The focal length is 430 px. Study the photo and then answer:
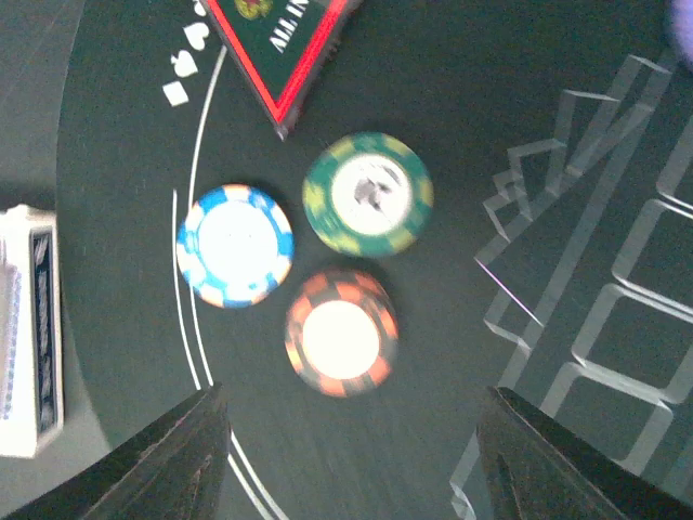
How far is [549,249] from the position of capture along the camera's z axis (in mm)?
160

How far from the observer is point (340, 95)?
15.0 cm

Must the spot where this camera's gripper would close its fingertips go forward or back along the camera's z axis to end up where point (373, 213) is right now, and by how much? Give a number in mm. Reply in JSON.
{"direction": "forward", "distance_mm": 48}

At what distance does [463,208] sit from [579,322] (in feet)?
0.214

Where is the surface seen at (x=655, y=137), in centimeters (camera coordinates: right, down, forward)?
(11.4, -4.5, 15.3)

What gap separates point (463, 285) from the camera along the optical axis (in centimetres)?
16.2

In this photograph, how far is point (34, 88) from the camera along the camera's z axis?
152 millimetres

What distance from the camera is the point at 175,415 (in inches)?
2.95

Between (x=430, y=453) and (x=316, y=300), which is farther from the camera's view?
(x=430, y=453)

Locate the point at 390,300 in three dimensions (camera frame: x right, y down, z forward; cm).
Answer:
(1.8, 1.5, 15.9)

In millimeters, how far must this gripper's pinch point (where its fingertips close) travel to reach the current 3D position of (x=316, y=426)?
85

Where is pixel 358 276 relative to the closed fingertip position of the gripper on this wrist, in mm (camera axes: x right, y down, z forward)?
(3, -28, 60)

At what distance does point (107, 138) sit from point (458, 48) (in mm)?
130

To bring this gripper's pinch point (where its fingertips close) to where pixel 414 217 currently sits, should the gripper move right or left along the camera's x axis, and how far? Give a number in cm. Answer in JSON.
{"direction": "right", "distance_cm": 2.2}

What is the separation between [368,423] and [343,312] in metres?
0.054

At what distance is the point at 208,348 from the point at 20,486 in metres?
0.106

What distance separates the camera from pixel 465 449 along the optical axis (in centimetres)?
17.4

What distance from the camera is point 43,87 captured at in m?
0.152

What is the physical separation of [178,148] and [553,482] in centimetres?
14.9

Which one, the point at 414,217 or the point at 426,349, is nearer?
the point at 414,217

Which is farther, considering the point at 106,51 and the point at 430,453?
the point at 430,453

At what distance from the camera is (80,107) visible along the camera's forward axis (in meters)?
0.151

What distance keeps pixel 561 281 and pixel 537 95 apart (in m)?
0.069

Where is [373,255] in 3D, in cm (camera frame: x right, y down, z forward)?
(1.2, -0.2, 16.0)

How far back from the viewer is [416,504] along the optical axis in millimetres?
179
